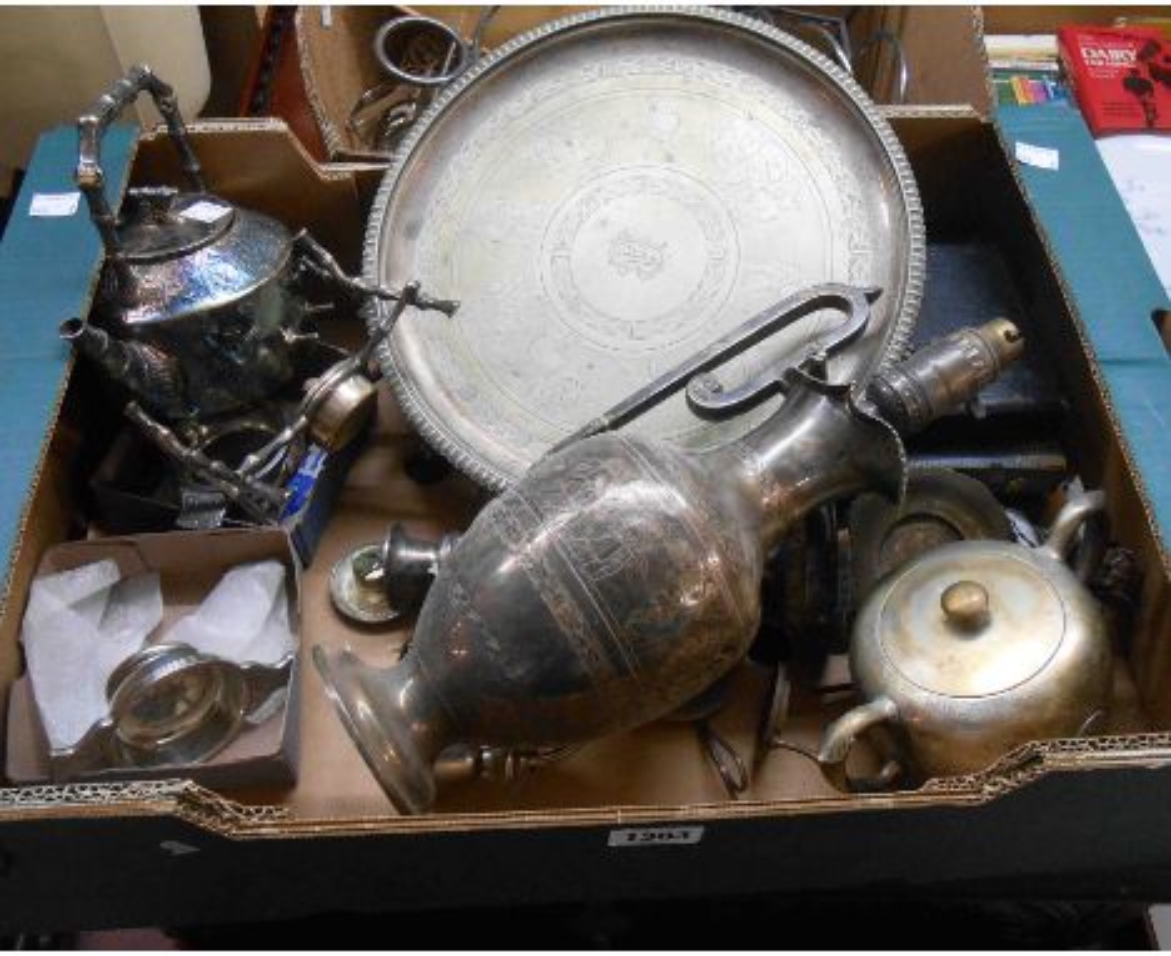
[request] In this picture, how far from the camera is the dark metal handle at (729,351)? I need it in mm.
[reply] 925 millimetres
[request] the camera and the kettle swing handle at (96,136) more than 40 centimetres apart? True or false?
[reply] true
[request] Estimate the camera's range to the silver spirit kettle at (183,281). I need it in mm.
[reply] 961 millimetres
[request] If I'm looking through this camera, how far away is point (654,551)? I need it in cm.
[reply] 79.4 centimetres
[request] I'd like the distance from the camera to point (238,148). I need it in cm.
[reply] 107.1 centimetres
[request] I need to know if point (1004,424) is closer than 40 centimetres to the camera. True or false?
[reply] false
